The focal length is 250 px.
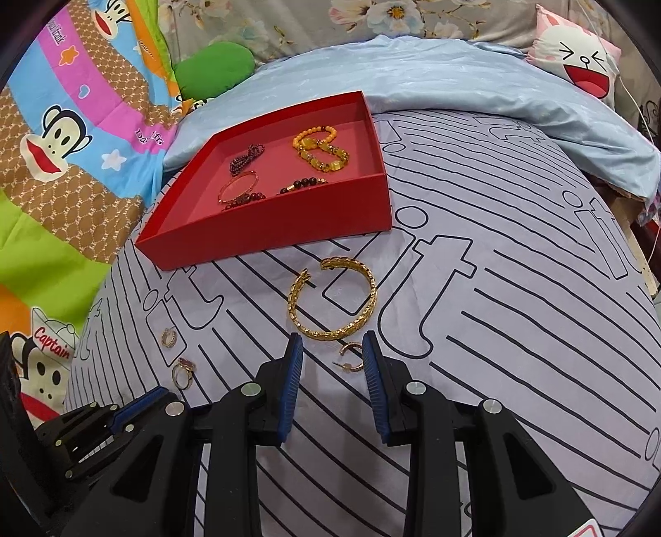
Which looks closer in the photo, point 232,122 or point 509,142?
point 509,142

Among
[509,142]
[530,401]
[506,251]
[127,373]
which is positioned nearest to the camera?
[530,401]

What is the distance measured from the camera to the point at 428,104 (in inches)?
11.32

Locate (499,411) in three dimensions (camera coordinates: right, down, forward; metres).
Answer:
(0.054, 0.043, 0.061)

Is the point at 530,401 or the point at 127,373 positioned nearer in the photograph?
the point at 530,401

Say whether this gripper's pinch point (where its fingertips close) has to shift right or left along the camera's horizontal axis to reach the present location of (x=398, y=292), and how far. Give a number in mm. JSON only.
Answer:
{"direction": "right", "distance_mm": 41}

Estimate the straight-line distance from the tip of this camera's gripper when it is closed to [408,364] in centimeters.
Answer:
4.3

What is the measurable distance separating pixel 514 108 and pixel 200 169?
477 mm

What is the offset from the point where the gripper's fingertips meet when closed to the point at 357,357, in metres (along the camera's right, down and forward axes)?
(0.014, 0.010, 0.015)

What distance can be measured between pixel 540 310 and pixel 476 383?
0.066 metres

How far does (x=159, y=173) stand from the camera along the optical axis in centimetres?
40.3

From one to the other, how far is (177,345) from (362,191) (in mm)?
188

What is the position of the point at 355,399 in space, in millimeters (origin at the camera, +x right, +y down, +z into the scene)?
(13, 67, 130)

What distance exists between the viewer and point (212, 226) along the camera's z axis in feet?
0.602

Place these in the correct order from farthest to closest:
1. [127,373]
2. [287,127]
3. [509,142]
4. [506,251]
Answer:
[287,127] > [509,142] > [127,373] > [506,251]

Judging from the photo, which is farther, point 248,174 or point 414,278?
point 248,174

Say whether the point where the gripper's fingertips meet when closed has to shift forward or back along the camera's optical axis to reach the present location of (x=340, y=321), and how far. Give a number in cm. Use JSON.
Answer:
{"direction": "forward", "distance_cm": 3.0}

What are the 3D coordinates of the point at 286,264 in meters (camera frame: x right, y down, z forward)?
(-0.035, -0.011, 0.196)

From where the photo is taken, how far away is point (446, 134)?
253 millimetres

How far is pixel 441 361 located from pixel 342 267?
9.2 cm

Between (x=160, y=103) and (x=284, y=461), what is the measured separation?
88.7cm

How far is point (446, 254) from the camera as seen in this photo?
0.540 feet

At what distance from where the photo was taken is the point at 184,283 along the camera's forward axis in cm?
21.9

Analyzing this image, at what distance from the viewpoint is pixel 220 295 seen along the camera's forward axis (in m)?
0.196

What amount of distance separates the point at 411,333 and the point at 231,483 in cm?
12.3

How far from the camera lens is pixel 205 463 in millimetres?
121

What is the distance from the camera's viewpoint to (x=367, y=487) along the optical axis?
10.0 centimetres
